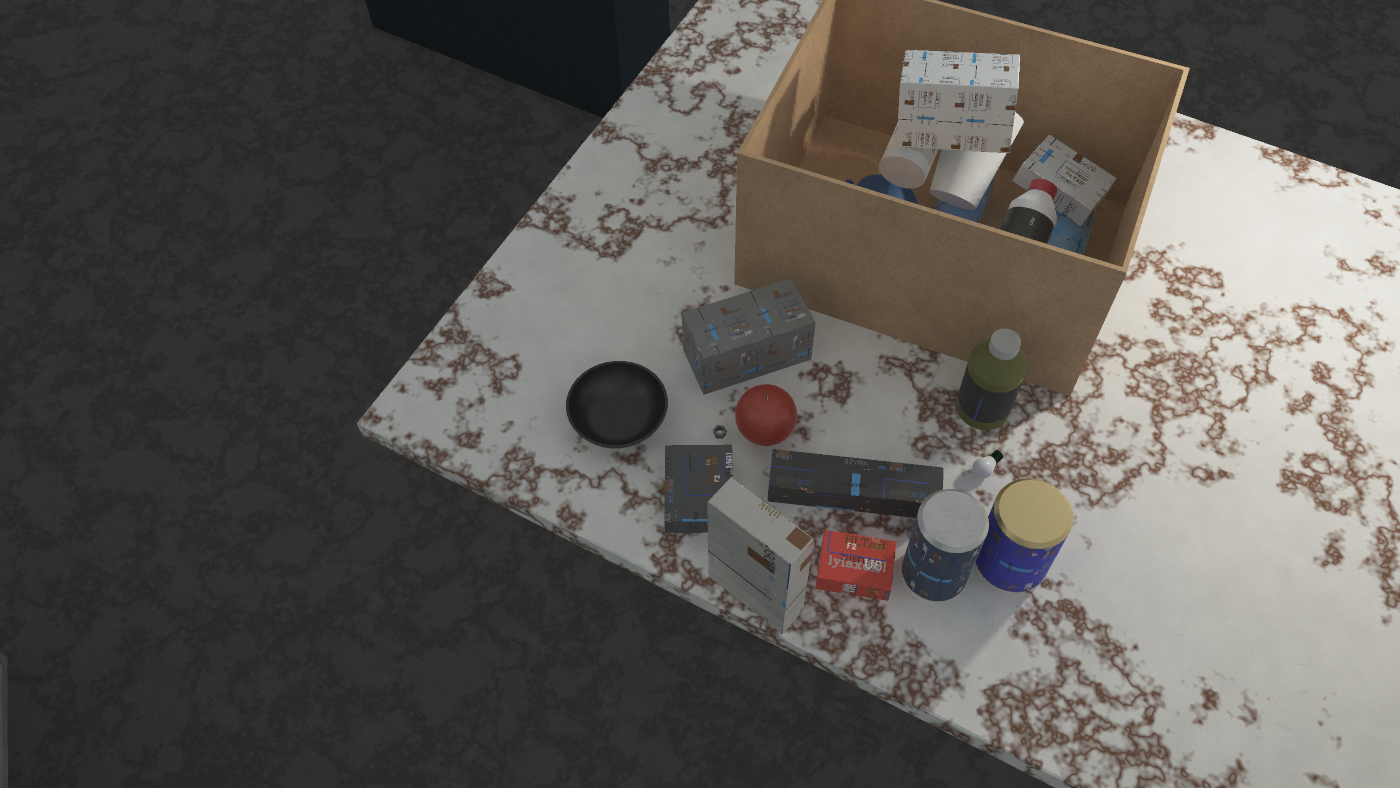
Could you work out the distance between the bulb at x=986, y=464 and the box at x=1067, y=177? Roughly is fine.
Answer: About 0.4 m.
The bulb at x=986, y=464 — depth? Roughly is fine.
Answer: About 1.3 m.
Could you check which is nearer to the camera, the spot at pixel x=1193, y=107 or the box at x=1067, y=177?
Answer: The box at x=1067, y=177.
the depth at the spot at pixel x=782, y=425? Roughly is fine.
Answer: About 1.3 m.
What's the z-distance of the spot at pixel x=611, y=369 from the camera? Roughly is fine.
Answer: About 1.3 m.
What depth does the camera see the spot at pixel x=602, y=318 at? Roughly is fine.
Answer: About 1.4 m.
